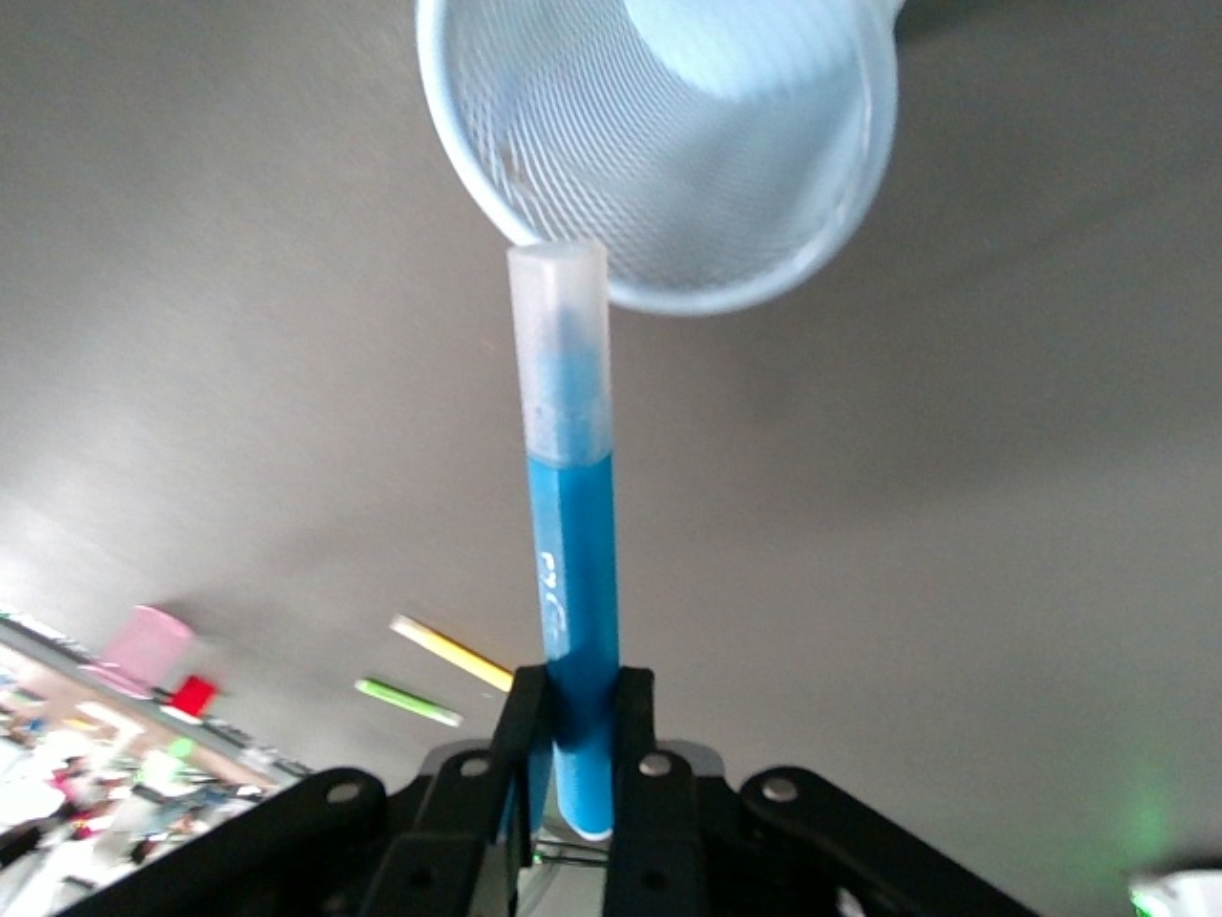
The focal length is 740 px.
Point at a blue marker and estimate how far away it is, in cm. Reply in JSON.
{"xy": [558, 277], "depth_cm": 10.9}
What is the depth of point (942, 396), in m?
0.29
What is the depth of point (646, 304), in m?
0.17
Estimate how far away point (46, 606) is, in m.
1.26
